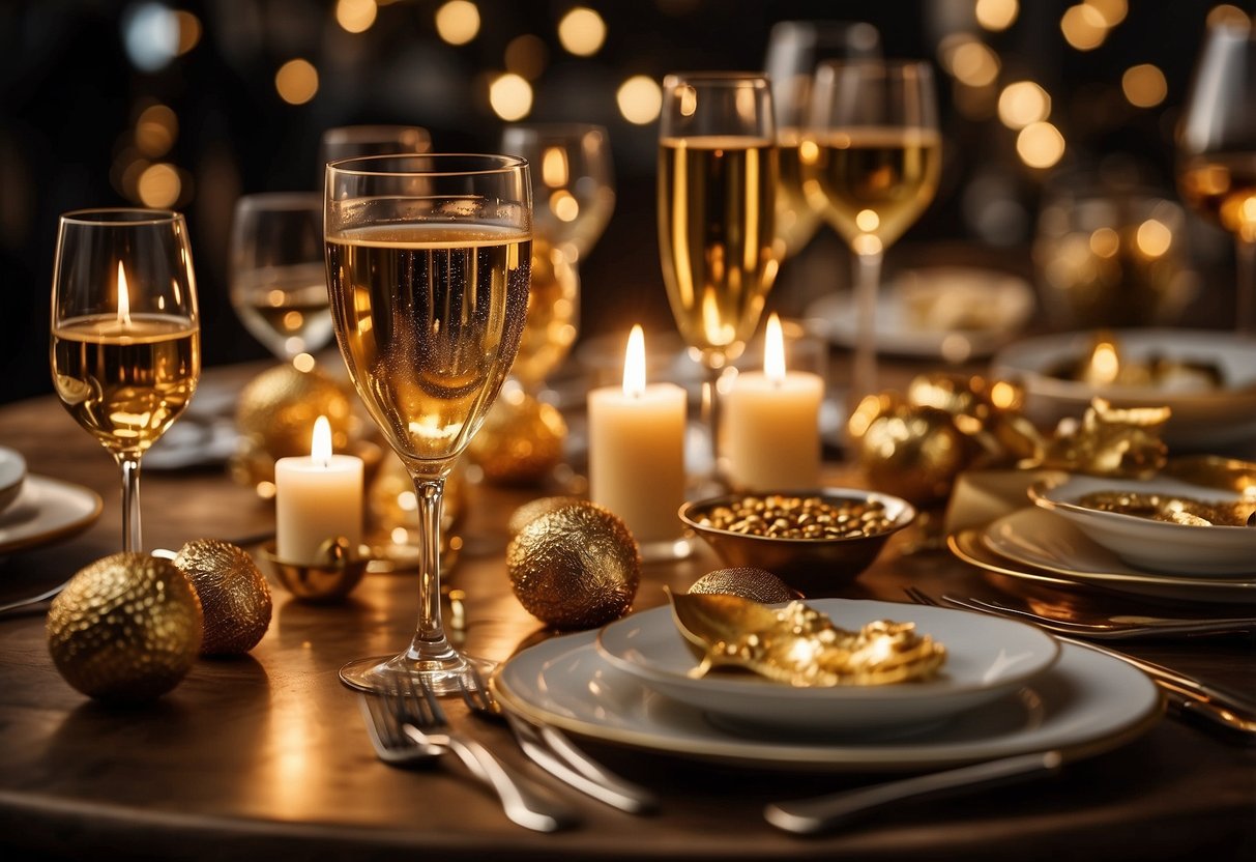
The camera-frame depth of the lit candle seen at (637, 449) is 127 cm.
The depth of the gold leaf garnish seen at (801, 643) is 94 cm.
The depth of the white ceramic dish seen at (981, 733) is 90 cm.
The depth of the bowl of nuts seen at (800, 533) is 115 cm.
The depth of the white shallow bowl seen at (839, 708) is 88 cm.
